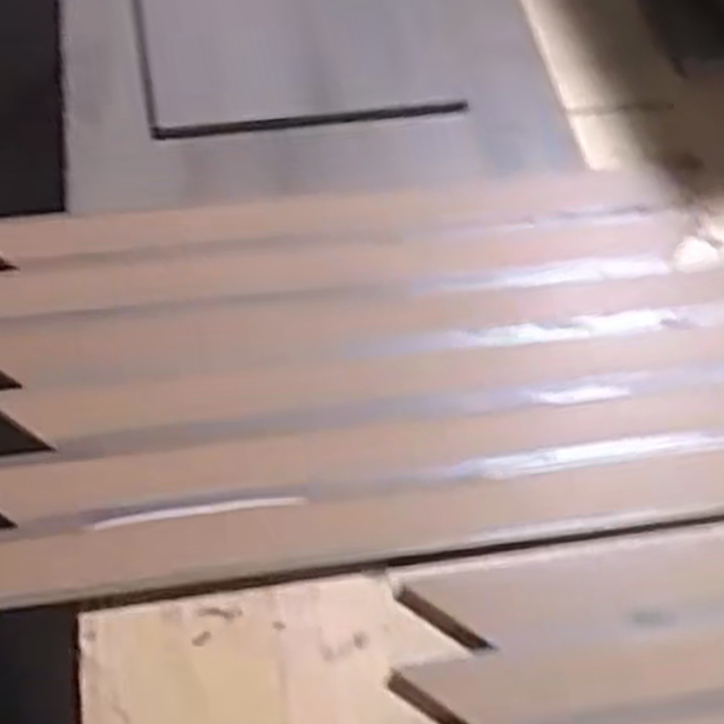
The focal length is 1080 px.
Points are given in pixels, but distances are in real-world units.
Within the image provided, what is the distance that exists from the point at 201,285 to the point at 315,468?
151 millimetres

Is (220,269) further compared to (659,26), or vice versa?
(659,26)

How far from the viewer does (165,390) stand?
646 millimetres

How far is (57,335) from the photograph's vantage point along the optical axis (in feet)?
2.16

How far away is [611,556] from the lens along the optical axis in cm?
61.0

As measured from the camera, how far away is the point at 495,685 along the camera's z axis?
22.34 inches

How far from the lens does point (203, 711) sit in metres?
0.56

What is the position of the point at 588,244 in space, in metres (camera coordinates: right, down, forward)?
(0.152, -0.079, 0.724)

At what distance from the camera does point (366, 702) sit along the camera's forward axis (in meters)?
0.56

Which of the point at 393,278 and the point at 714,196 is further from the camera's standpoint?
the point at 714,196

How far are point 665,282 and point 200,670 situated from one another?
15.04 inches

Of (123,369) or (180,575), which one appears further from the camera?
(123,369)

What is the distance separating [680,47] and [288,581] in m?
0.52

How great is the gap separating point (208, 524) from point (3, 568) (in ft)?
0.36

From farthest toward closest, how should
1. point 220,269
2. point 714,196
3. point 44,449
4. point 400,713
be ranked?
point 714,196
point 220,269
point 44,449
point 400,713

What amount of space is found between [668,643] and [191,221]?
1.284 ft

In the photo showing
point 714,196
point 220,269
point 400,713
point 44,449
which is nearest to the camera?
point 400,713

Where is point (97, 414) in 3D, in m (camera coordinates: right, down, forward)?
(-0.155, 0.030, 0.631)

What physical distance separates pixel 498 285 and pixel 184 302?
201 millimetres

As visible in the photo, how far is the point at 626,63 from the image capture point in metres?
0.84

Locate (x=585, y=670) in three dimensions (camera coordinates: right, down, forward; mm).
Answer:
(117, 161, 571)

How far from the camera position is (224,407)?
0.64m

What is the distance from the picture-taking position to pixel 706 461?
25.30 inches
